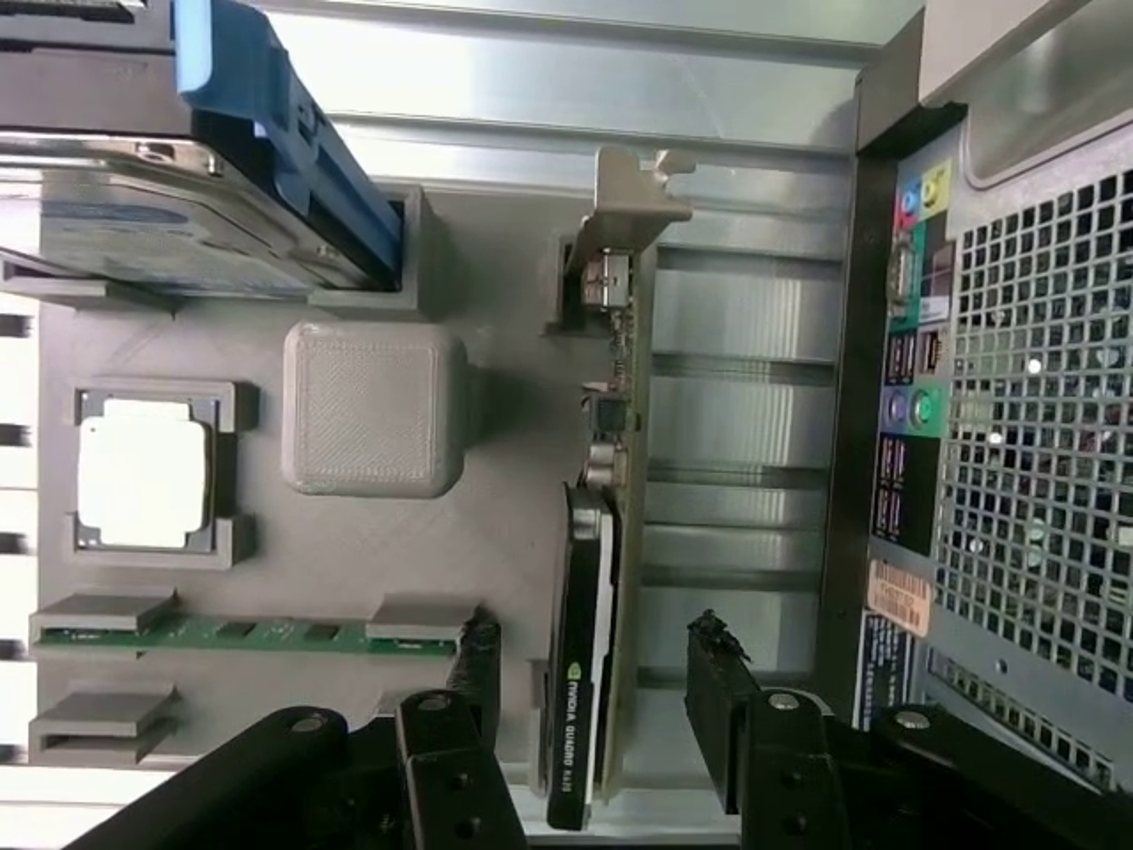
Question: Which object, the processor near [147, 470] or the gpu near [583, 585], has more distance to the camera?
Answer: The processor, I'd say.

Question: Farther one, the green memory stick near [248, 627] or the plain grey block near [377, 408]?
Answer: I'd go with the green memory stick.

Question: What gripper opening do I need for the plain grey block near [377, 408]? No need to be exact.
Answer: About 3 centimetres, judging by the image.

